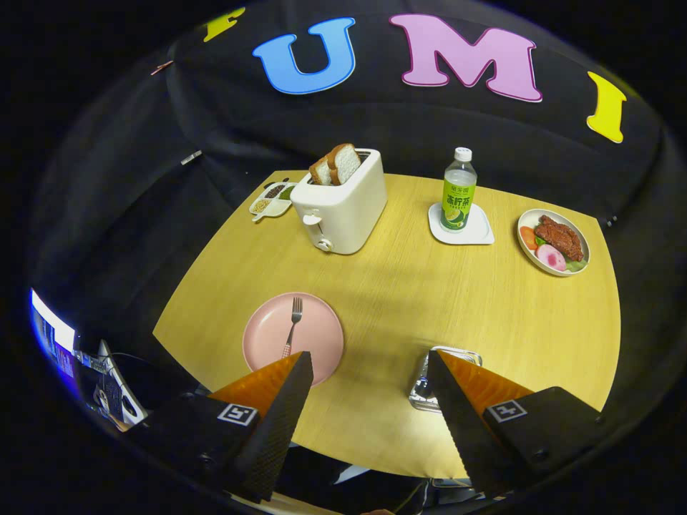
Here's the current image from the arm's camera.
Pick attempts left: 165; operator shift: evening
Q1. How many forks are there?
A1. Just one fork

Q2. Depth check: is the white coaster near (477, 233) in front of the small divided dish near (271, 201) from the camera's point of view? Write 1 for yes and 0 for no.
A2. 1

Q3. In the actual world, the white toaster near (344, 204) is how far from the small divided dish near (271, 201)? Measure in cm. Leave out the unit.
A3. 39.5

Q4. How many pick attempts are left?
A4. 165 pick attempts

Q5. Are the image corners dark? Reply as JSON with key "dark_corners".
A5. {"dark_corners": true}

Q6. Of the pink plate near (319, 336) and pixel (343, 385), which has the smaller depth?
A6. pixel (343, 385)

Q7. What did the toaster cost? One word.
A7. Unknown

